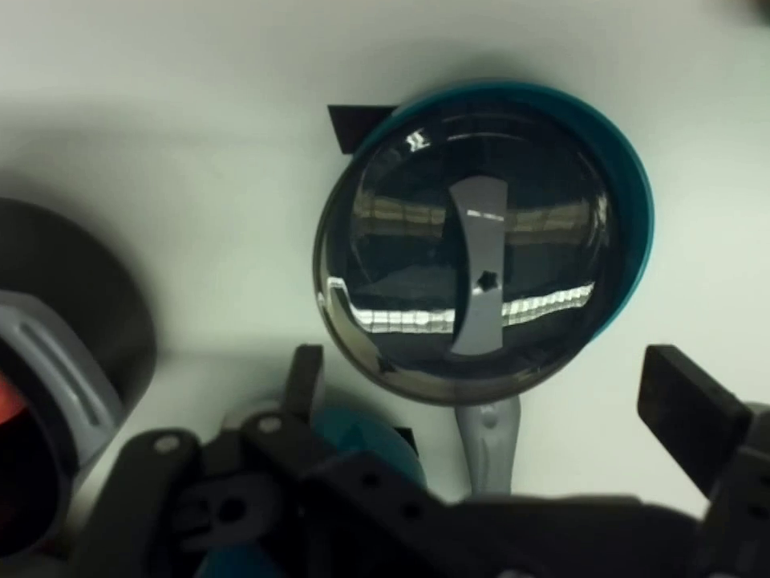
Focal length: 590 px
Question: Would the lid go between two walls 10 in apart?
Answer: yes

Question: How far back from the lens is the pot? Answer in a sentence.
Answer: I'd estimate 8.5 in.

